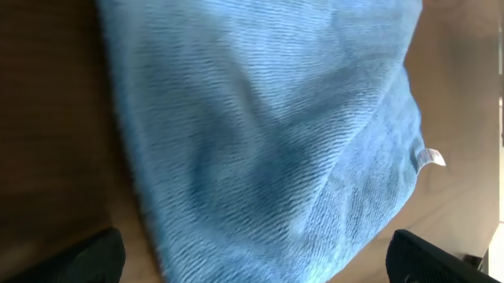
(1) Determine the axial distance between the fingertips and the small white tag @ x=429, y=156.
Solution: 20.9 cm
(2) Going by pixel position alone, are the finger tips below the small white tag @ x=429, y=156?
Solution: yes
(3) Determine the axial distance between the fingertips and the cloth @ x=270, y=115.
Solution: 7.4 cm
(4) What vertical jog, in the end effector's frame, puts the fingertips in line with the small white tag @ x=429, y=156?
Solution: 8.2 cm down
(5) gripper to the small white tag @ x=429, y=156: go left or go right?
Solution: right
